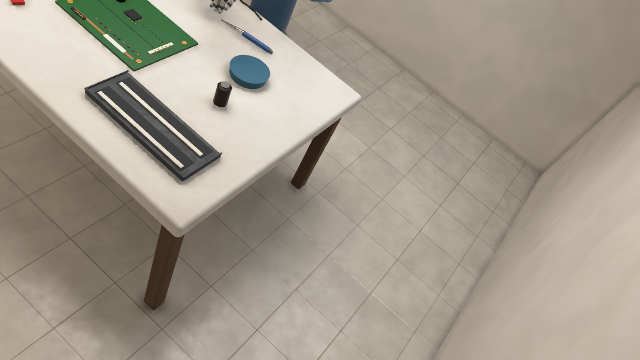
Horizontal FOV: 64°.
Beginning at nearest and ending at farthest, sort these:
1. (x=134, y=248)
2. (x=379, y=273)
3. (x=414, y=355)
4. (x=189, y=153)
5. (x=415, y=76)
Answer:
(x=189, y=153)
(x=134, y=248)
(x=414, y=355)
(x=379, y=273)
(x=415, y=76)

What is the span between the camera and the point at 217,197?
185.1 cm

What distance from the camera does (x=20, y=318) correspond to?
2.08 metres

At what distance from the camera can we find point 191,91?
6.980 ft

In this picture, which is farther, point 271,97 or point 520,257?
point 520,257

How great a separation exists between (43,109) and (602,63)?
3.22m

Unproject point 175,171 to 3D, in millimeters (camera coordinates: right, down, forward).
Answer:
(-509, -30, 1823)

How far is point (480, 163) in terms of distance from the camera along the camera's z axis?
12.420 ft

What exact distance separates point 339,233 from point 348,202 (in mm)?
245

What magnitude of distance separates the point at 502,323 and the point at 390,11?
270.0cm

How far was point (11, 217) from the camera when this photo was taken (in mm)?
2315

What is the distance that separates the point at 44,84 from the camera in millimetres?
1885

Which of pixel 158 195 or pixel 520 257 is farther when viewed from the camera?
pixel 520 257

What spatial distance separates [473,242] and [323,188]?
102.1 cm

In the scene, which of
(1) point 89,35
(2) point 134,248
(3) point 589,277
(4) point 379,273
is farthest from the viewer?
(4) point 379,273

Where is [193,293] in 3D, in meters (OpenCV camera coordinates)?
(-0.587, 0.526, 2.399)

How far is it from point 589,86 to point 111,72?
298.3 centimetres

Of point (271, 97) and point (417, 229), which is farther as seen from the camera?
point (417, 229)

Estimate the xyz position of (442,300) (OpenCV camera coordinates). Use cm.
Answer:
(68.4, 67.3, 288.9)

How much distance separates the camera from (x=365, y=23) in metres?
4.19

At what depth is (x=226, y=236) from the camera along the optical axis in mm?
2648

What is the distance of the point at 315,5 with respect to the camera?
4311 millimetres

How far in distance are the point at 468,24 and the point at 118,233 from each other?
2.75 metres
